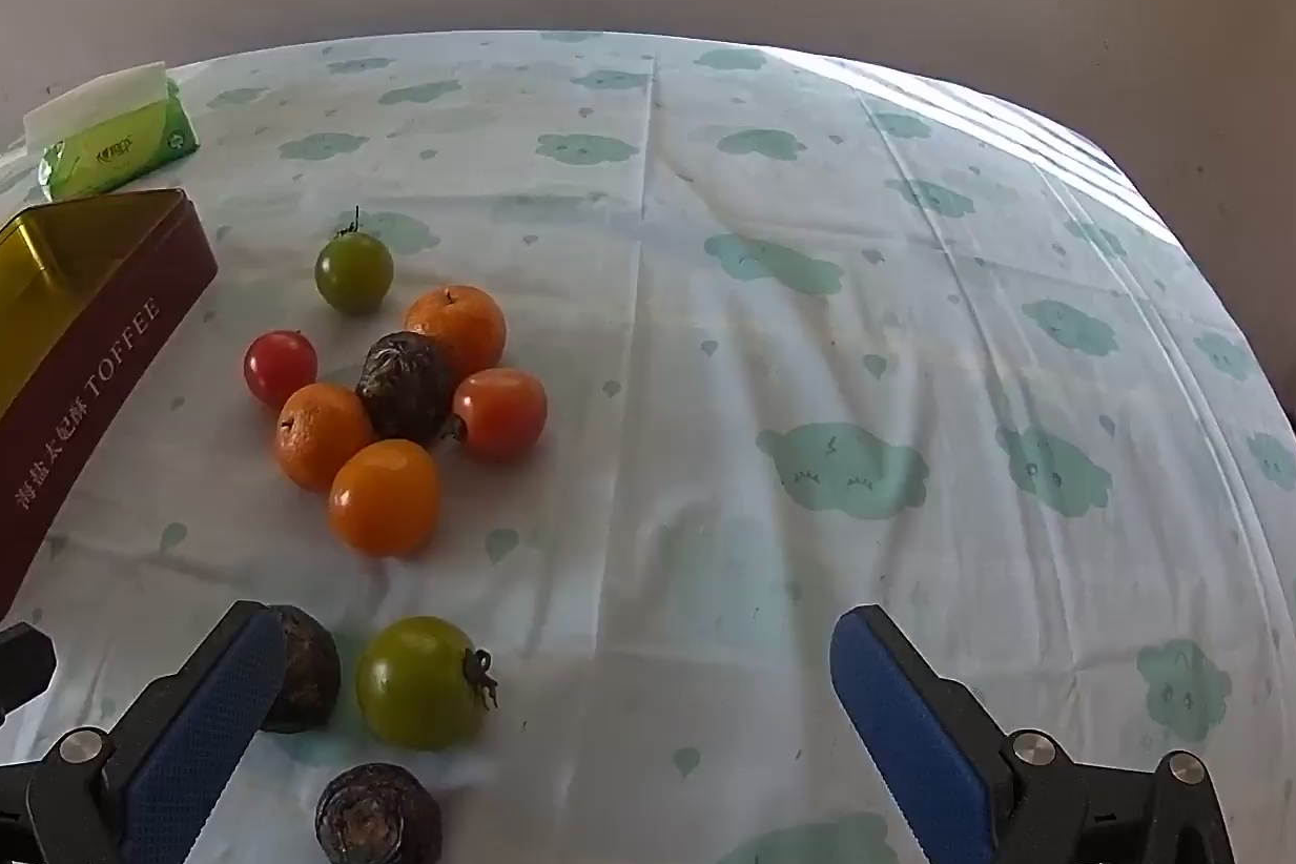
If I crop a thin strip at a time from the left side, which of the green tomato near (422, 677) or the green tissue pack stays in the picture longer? the green tomato
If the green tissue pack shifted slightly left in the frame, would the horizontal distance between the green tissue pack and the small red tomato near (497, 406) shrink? no
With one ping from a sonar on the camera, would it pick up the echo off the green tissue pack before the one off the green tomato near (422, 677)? no
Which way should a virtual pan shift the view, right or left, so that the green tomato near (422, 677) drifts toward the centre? left
